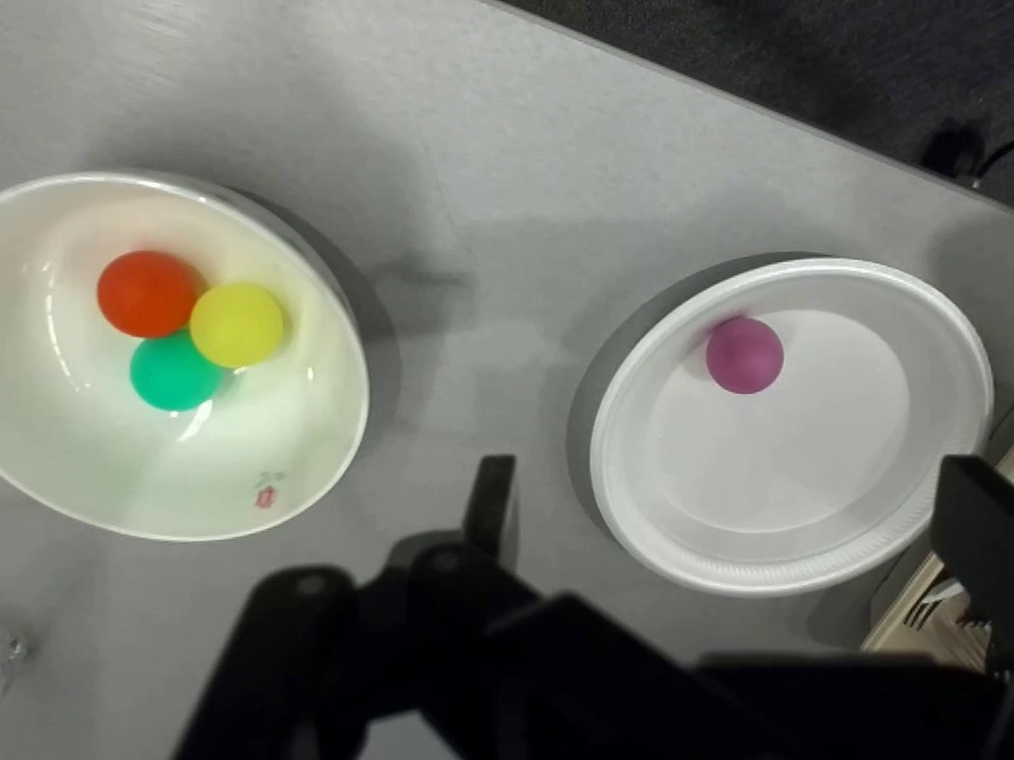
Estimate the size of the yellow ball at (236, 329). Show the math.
Physical span ≈ 3.9 cm
Opposite edges: (236, 283), (236, 366)
Span in pixels = 366 − 283 = 83 px
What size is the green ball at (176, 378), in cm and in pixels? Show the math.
Physical span ≈ 3.8 cm
Opposite edges: (143, 341), (199, 404)
Span in pixels = √((199 − 143)² + (404 − 341)²) = 84 px
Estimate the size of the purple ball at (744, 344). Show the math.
Physical span ≈ 4.0 cm
Opposite edges: (744, 317), (744, 394)
Span in pixels = 394 − 317 = 77 px
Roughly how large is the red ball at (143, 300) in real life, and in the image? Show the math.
Physical span ≈ 3.8 cm
Opposite edges: (129, 333), (163, 254)
Span in pixels = √((163 − 129)² + (333 − 254)²) = 86 px
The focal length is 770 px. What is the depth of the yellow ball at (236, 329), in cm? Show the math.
Distance from the camera = focal length × physical span / span in pixels = 770 × 3.9 / 83 = 36.2 cm
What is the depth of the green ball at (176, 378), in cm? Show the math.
Distance from the camera = focal length × physical span / span in pixels = 770 × 3.8 / 84 = 34.8 cm
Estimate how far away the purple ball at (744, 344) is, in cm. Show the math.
Distance from the camera = focal length × physical span / span in pixels = 770 × 4.0 / 77 = 40.0 cm
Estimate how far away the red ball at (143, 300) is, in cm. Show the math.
Distance from the camera = focal length × physical span / span in pixels = 770 × 3.8 / 86 = 34.0 cm
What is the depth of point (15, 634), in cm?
49.2
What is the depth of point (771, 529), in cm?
49.8
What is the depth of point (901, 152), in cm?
116.5
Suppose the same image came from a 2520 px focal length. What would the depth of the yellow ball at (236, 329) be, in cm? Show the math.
Distance from the camera = focal length × physical span / span in pixels = 2520 × 3.9 / 83 = 118.4 cm
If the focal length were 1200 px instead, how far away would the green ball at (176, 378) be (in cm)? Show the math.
Distance from the camera = focal length × physical span / span in pixels = 1200 × 3.8 / 84 = 54.3 cm
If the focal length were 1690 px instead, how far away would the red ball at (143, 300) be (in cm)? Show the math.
Distance from the camera = focal length × physical span / span in pixels = 1690 × 3.8 / 86 = 74.7 cm
